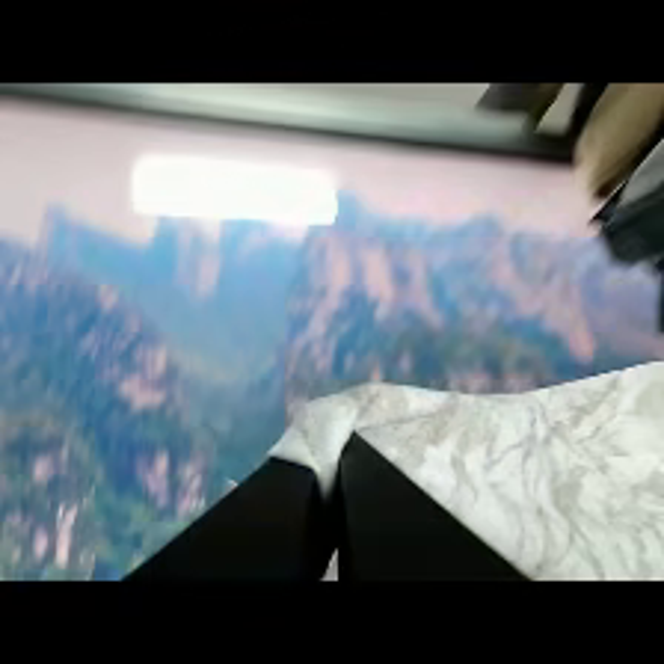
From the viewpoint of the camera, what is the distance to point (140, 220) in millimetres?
876

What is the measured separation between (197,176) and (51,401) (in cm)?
39.7

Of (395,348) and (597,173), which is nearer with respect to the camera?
(395,348)

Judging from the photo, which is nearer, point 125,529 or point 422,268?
point 125,529

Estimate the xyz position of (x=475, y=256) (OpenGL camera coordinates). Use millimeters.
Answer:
(237, 125, -1017)

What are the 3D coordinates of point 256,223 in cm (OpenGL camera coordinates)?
(-6.9, 15.7, -93.1)

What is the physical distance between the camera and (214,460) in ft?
2.299

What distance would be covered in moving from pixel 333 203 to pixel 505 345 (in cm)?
30.8

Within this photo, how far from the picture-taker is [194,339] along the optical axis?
2.585 feet

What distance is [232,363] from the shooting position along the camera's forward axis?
78.2cm

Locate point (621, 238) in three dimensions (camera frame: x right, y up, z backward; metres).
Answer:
(0.475, 0.160, -1.086)

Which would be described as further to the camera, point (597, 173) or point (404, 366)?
point (597, 173)

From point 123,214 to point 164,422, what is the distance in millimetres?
300

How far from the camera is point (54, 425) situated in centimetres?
67.7

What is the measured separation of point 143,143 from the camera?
96.2 centimetres

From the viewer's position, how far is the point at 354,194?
3.373ft

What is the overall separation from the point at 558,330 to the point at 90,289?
0.608 metres

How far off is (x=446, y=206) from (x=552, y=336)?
0.855 feet

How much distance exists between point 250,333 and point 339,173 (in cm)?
35.2

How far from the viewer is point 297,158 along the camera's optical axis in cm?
103.9

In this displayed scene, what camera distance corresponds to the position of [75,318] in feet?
2.497
